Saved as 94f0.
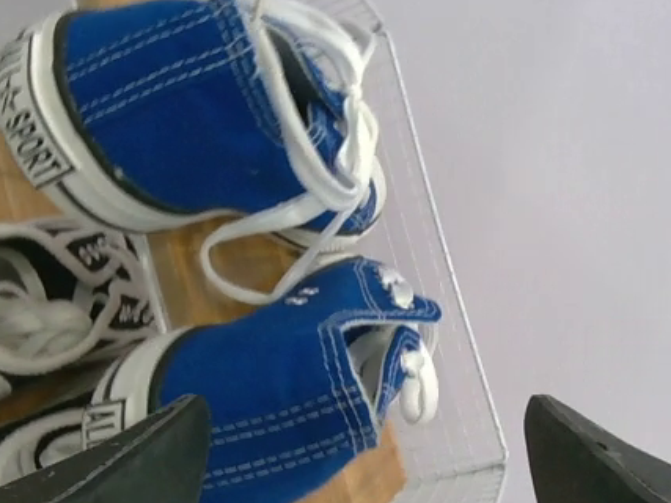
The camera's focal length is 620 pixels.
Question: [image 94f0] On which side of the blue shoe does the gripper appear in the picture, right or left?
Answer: right

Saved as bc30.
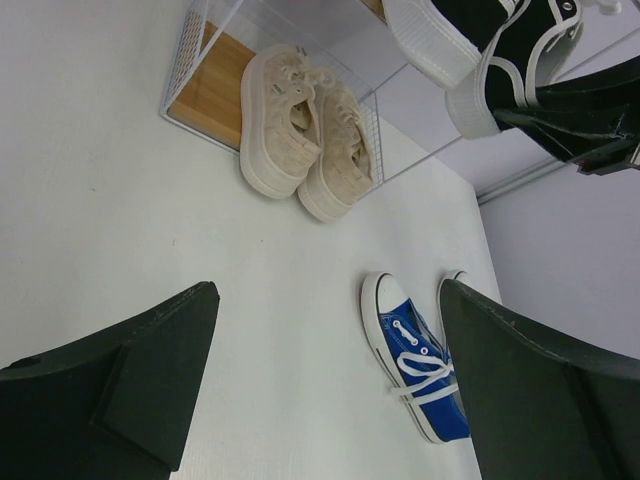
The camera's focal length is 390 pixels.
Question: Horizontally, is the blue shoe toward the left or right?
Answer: right

